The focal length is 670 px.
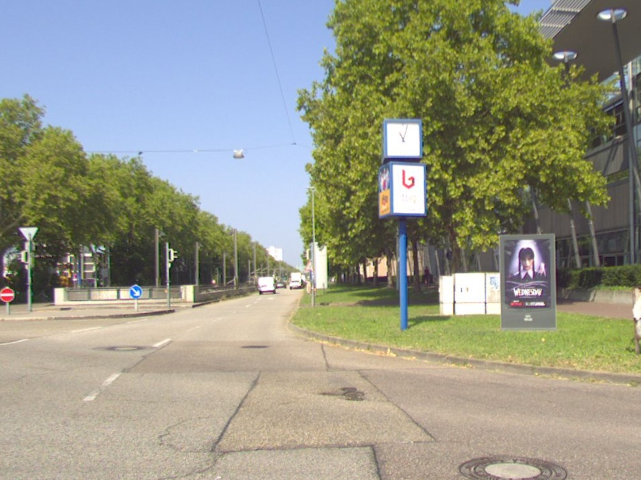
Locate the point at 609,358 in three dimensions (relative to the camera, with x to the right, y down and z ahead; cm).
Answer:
(492, 195, 1074)

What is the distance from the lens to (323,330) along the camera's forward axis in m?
18.4

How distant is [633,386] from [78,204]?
178ft

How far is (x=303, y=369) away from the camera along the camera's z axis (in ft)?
37.6

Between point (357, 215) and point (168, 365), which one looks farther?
point (357, 215)

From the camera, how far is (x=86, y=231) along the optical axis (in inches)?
3003

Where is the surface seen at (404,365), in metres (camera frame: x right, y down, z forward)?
(1.56, 2.25, 12.13)

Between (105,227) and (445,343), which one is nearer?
(445,343)

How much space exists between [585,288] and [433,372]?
984 inches

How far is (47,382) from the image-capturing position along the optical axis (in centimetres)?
995

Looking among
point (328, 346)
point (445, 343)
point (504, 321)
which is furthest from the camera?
point (504, 321)

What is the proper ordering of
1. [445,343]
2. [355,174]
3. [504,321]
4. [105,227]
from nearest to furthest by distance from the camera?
[445,343]
[504,321]
[355,174]
[105,227]

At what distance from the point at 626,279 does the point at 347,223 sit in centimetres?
1332

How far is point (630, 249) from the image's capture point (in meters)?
53.8

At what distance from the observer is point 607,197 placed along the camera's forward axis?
29117 millimetres

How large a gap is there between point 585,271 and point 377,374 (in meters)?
26.2

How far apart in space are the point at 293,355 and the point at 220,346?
9.06 ft

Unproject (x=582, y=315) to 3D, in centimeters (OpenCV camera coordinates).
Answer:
(949, 265, 2307)

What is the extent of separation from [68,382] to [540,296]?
11006mm

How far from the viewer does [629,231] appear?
50.6 metres

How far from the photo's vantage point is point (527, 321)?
16221 millimetres

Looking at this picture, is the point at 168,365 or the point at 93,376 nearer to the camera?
the point at 93,376

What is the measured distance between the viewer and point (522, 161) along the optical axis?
86.4ft
